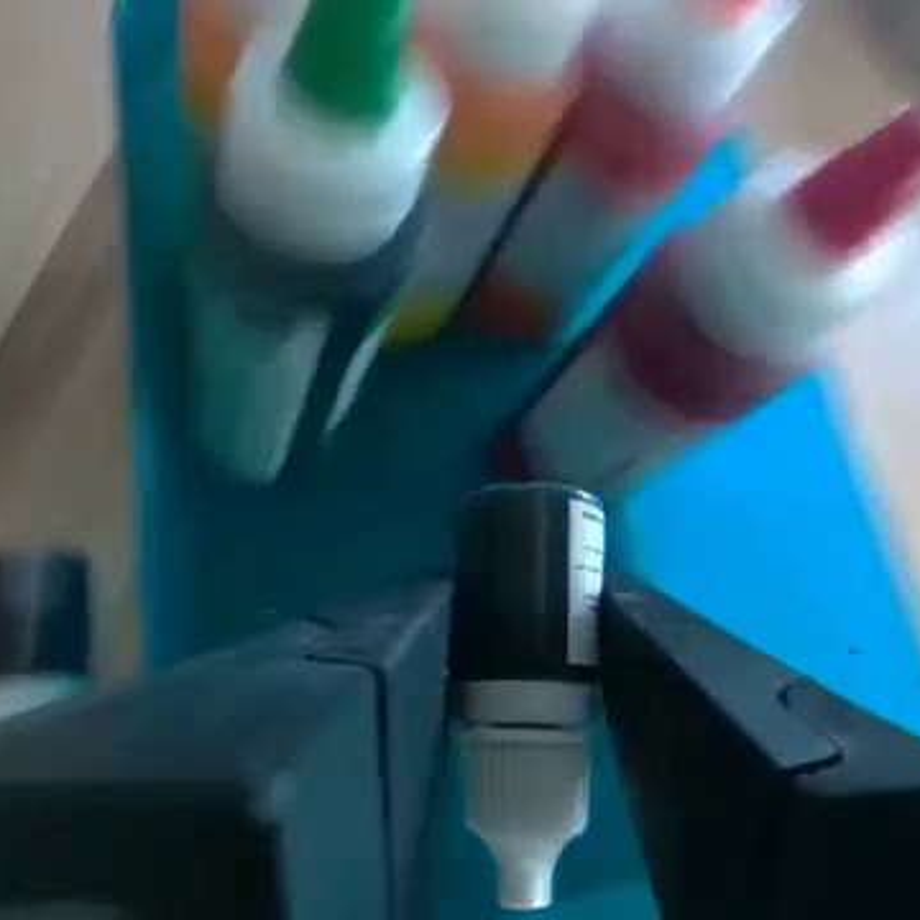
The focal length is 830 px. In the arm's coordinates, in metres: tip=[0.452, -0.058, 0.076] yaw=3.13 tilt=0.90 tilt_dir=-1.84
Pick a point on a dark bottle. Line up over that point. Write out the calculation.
Dark bottle: pixel (527, 627)
Where the gripper would land: (536, 600)
Error right in the picture ≈ -0.006 m
Error up in the picture ≈ -0.007 m
Picture right, in the arm's axes = (cos(yaw), sin(yaw)) = (cos(3.13), sin(3.13)) = (-1.000, 0.012)
Picture up, in the arm's axes = (-sin(yaw), cos(yaw)) = (-0.012, -1.000)
Move = error right × picture right + error up × picture up = -0.006 × (-1.000, 0.012) + (-0.007) × (-0.012, -1.000) = (0.006, 0.007) m
Goal = tip + move = (0.452, -0.058) + (0.006, 0.007) = (0.458, -0.051) m
Distance to move = √(0.006² + 0.007²) = 0.009 m
Lined up before moving (within 0.02 m)? 0.009 < 0.02, so yes
